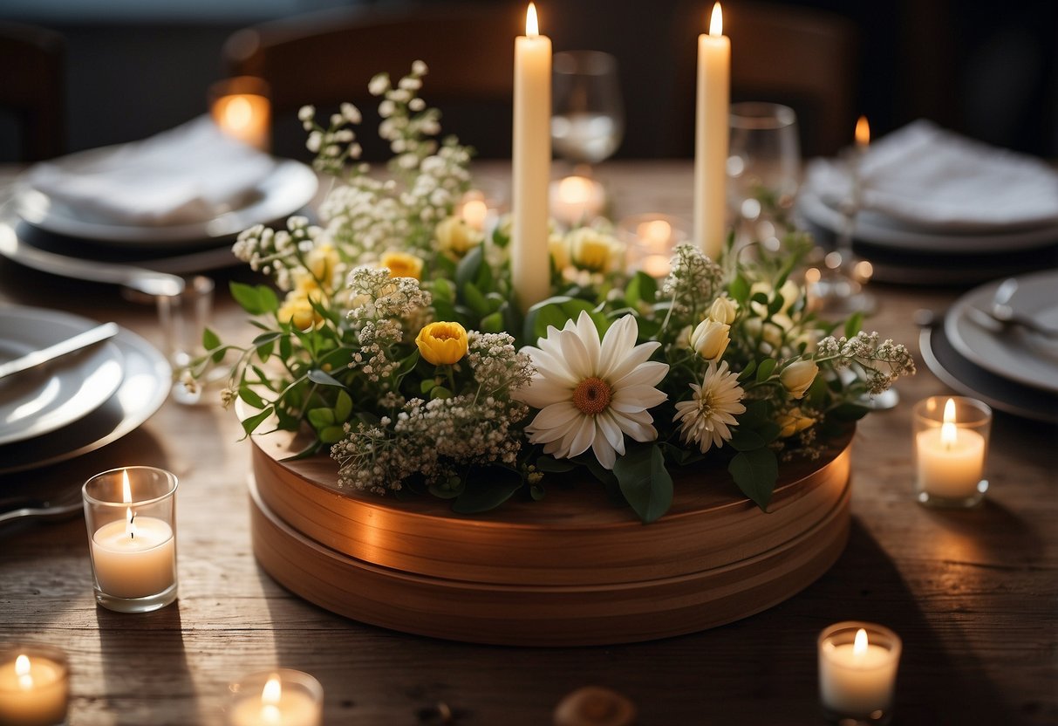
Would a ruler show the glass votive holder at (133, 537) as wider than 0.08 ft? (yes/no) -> yes
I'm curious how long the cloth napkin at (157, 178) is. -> 0.7 ft.
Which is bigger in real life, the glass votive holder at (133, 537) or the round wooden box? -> The round wooden box is the bigger object.
